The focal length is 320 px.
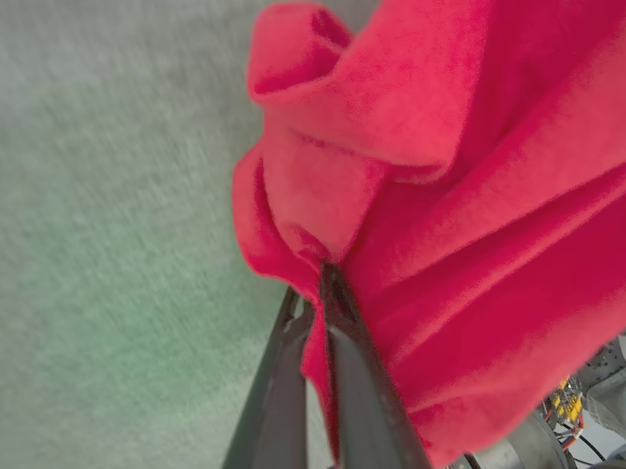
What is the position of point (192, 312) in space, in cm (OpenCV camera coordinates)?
(-3.6, 2.4, 9.6)

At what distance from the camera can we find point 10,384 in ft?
0.306

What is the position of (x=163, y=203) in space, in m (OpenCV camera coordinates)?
(-0.038, -0.008, 0.080)

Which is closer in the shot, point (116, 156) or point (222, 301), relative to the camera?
point (116, 156)

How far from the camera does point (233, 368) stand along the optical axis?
109mm

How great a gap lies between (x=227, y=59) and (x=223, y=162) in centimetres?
2.4

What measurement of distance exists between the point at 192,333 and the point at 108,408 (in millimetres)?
41

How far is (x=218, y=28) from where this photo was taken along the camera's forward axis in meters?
0.068

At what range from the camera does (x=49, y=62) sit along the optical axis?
64mm

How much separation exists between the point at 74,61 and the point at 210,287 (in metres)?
0.063

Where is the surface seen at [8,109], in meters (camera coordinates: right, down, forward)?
(-0.065, -0.027, 0.065)

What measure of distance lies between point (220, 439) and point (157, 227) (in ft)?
0.291

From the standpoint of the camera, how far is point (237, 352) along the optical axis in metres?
0.106

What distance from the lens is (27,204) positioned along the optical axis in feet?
0.240

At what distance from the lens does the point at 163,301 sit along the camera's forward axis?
0.092 meters

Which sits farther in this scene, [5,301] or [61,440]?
[61,440]

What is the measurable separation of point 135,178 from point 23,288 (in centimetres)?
4.3

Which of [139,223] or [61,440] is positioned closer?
[139,223]

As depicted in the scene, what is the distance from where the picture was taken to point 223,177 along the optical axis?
3.19 inches

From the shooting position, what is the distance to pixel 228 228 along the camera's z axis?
8.7 centimetres
